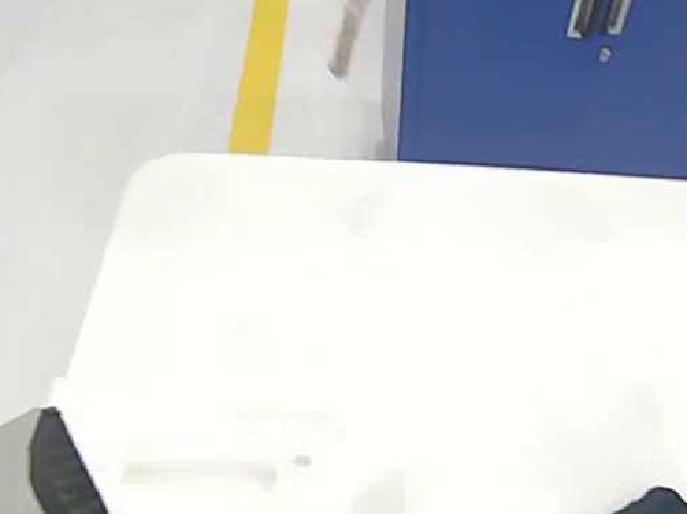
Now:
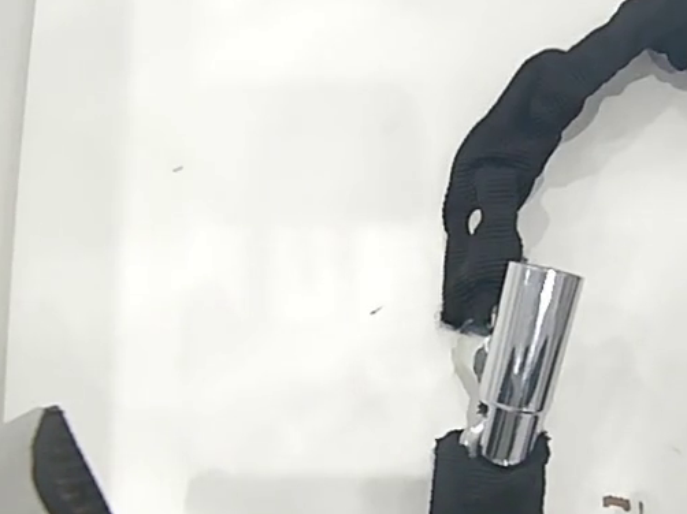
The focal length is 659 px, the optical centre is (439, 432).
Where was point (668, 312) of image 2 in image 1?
out of view
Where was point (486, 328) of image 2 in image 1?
out of view
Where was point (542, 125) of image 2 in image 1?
out of view
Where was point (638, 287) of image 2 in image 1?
out of view
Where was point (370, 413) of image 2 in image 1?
out of view
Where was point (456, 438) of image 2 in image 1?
out of view
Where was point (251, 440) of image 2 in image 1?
out of view
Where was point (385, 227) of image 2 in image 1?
out of view
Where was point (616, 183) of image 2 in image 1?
out of view
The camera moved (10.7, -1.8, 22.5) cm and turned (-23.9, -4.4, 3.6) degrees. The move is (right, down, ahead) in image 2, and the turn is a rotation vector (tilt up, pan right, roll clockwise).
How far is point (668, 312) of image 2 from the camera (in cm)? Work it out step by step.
In image 1: out of view, so can't triangulate
Depth by eye ~ 19.4 cm
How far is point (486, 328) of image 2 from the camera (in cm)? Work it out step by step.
In image 1: out of view, so can't triangulate
Depth by eye ~ 18.3 cm
